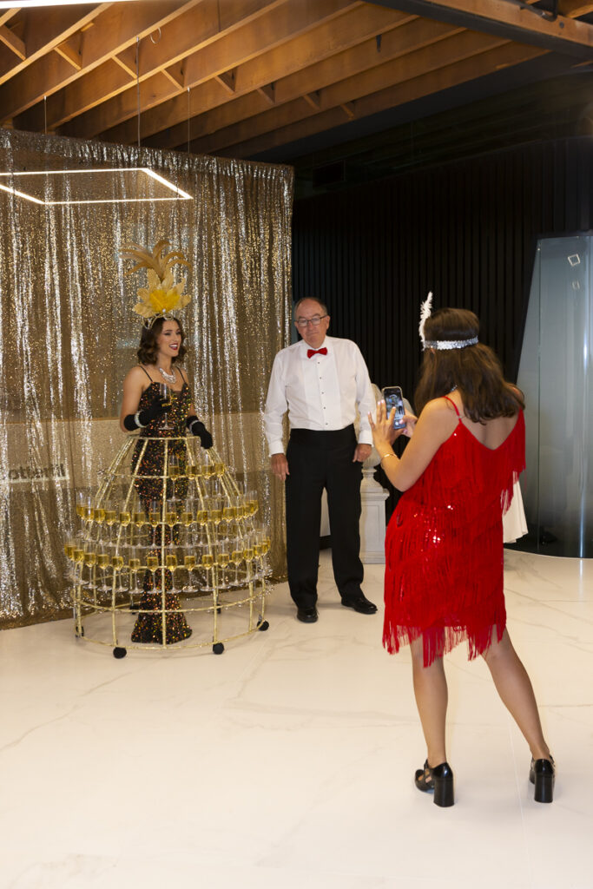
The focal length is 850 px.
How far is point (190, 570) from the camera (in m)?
3.89
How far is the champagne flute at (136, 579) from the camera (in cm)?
388.1
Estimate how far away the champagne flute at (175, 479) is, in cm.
401.6
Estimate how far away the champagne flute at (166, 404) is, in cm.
413.3
